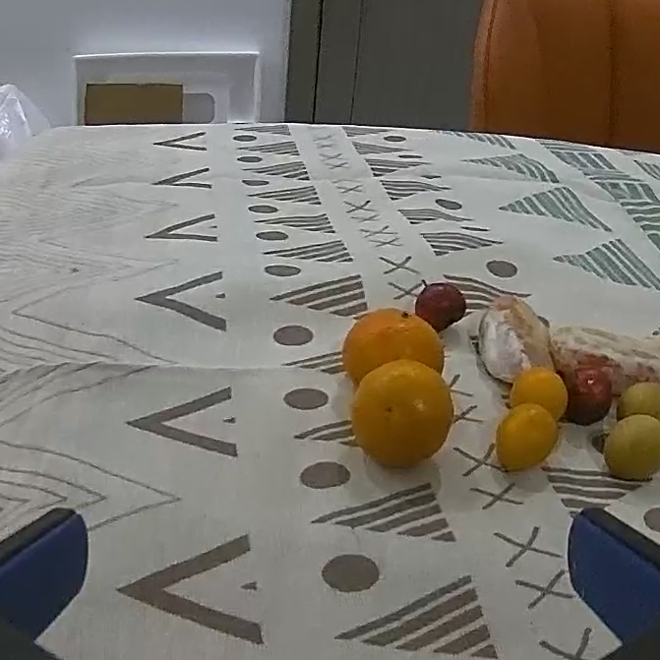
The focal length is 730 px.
1. If the small red fruit seen at column 439, row 294 were pushed to the left in the image, would it end up nearer the photo's centre?
yes
2. With y measured downward from the top of the image, whose center has the lower y number, the small red fruit seen at column 439, row 294 or the large orange seen at column 400, row 414?
the small red fruit
3. Using the usual image convention with the origin at the top-left corner, which has a smaller row index: the large orange seen at column 400, row 414 or the small red fruit seen at column 439, row 294?
the small red fruit
